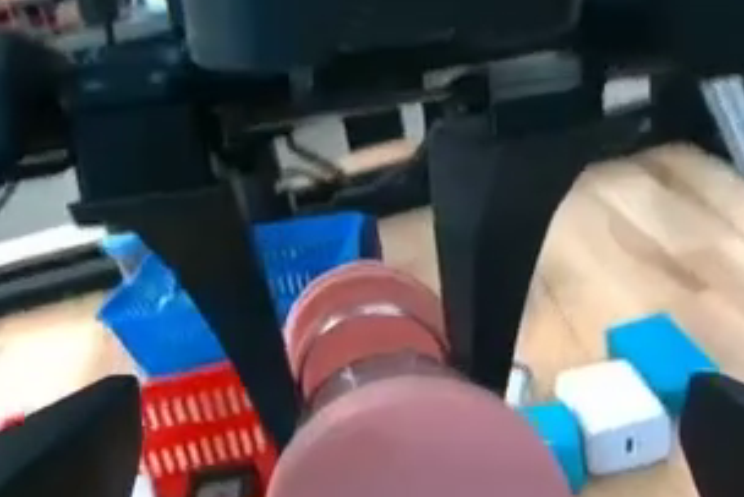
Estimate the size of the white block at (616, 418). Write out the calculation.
Physical size: about 4.8 cm
Opposite edges: (594, 366), (637, 465)
Apparent size = sqrt((637 - 594)^2 + (465 - 366)^2) = 108 px
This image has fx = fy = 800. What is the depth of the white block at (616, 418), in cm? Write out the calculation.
Distance = focal length * physical size / apparent size = 800 * 4.8 / 108 = 35.6 cm
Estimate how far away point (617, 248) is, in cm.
52.1
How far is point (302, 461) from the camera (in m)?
0.103
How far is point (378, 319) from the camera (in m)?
0.165
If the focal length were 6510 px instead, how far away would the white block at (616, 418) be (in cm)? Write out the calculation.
Distance = focal length * physical size / apparent size = 6510 * 4.8 / 108 = 289.3 cm
